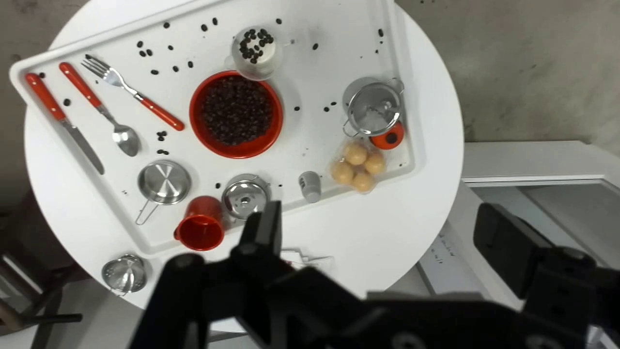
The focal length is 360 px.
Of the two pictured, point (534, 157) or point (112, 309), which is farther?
point (534, 157)

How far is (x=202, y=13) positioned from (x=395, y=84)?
0.357m

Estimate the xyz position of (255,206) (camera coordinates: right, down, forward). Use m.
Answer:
(-0.109, 0.065, 0.730)

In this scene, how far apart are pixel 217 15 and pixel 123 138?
0.952 ft

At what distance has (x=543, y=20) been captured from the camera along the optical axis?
1.342 meters

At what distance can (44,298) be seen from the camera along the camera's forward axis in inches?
37.83

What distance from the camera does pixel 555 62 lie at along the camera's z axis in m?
1.428

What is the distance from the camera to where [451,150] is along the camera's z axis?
738 mm

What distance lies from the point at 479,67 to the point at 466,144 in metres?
0.326

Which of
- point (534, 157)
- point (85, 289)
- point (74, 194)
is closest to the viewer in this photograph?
point (74, 194)

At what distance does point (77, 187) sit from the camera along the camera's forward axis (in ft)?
2.304

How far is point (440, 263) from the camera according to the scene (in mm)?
1009

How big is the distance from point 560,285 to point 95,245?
87.1cm

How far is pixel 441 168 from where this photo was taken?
0.757 m

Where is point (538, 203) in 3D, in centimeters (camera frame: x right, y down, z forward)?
(80.9, 10.4, 125.2)

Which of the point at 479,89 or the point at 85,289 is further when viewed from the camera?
the point at 479,89

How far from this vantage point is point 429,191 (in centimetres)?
78.2

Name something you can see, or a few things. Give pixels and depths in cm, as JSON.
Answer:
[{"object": "bench", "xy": [348, 230], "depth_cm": 81.0}, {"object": "spoon", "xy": [100, 107], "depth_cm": 63.7}]
